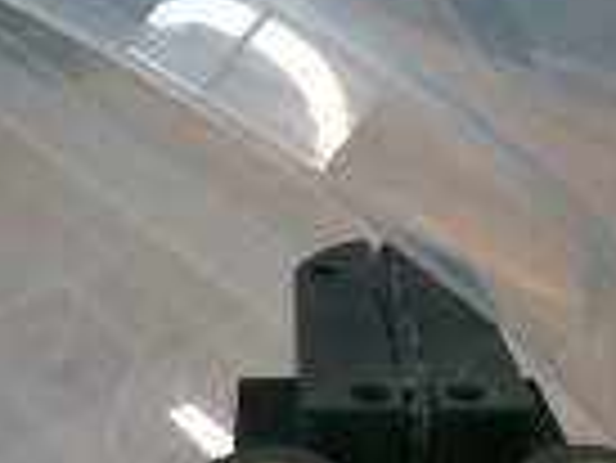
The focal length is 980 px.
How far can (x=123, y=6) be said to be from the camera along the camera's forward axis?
0.108 metres

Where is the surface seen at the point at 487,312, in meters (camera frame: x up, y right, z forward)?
(-0.008, 0.018, 0.100)

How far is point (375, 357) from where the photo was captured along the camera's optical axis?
0.090 metres

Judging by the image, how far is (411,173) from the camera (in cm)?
9.4

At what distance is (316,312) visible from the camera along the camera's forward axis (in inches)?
3.95

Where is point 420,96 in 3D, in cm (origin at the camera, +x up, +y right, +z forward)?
(1.3, 1.0, 9.2)

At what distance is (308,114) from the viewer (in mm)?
93

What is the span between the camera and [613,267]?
101 mm

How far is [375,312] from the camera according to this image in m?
0.101

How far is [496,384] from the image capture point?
85 millimetres

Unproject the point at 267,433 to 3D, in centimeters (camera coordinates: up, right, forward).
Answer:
(-1.9, -0.4, 8.9)

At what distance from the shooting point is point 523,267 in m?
0.098
